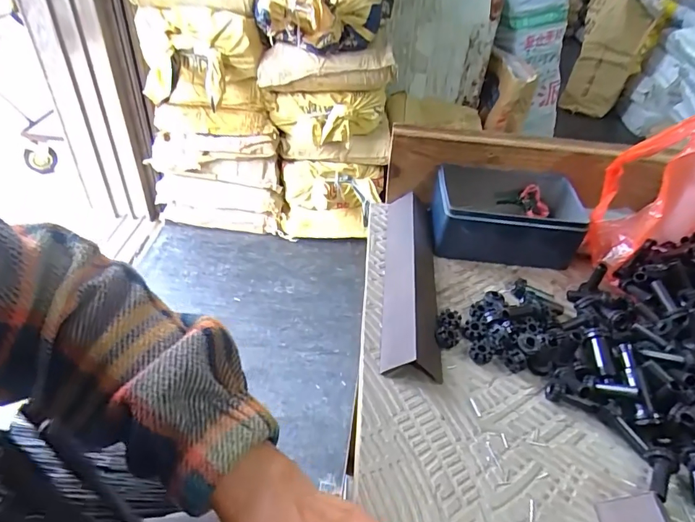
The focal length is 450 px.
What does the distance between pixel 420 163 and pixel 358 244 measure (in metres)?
1.421

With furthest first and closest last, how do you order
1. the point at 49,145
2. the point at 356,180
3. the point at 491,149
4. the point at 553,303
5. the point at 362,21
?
the point at 49,145, the point at 356,180, the point at 362,21, the point at 491,149, the point at 553,303

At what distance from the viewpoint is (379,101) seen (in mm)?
1816

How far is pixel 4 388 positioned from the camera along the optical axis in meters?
0.300

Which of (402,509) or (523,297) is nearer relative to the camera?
(402,509)

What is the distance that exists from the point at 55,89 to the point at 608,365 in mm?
1999

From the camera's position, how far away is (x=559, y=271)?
48.4 centimetres

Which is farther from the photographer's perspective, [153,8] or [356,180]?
[356,180]

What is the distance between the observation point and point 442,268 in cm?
47.2

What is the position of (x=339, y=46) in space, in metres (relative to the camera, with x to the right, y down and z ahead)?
(-0.025, -0.690, 1.455)

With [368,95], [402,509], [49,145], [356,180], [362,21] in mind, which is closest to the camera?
[402,509]

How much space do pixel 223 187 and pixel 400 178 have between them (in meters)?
1.388

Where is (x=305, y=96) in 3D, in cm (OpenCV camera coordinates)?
(-15.0, -58.8, 162.3)

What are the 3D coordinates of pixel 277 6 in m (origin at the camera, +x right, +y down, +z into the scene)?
(-0.212, -0.769, 1.369)

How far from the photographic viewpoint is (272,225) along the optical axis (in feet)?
6.234

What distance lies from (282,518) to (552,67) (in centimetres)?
228.3

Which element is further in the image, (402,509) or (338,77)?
(338,77)

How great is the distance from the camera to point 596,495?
0.303 metres

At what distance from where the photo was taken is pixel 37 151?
2.407 meters

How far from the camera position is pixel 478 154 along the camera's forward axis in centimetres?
50.8

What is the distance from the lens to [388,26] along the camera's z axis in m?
1.839

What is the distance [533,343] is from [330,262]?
1.439 m

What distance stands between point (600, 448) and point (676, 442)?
5.3 cm
